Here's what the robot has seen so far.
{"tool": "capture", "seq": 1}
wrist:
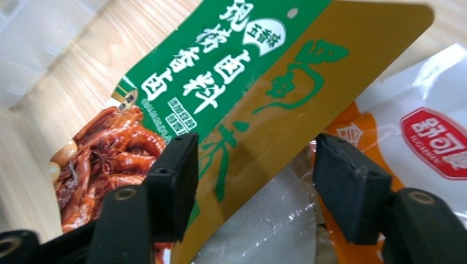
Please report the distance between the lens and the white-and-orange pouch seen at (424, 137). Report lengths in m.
0.116

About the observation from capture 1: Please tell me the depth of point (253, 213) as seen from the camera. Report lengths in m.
0.116

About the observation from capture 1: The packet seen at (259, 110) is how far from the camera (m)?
0.105

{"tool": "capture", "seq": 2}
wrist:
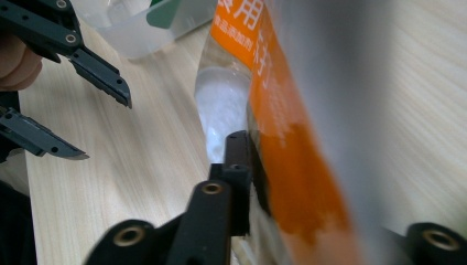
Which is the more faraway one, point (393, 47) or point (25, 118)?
point (393, 47)

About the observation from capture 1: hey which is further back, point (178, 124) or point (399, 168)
point (178, 124)

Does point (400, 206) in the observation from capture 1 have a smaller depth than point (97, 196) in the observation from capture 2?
yes

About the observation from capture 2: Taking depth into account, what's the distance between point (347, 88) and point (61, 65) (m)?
0.317

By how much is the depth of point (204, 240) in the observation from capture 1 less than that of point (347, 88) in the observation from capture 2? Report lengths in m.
0.094

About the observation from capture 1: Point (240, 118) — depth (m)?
0.111

